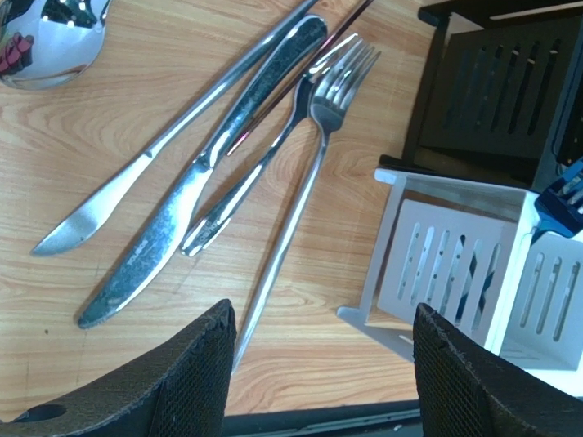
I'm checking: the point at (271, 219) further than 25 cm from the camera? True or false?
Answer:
true
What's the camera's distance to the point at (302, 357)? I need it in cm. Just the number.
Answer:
36.8
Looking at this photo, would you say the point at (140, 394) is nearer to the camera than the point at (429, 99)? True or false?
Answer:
true
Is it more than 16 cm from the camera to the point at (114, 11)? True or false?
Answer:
true
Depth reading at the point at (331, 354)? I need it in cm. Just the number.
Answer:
37.9
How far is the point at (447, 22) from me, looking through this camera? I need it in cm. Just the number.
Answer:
35.6
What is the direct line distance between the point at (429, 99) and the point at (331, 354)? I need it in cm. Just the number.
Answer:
19.2
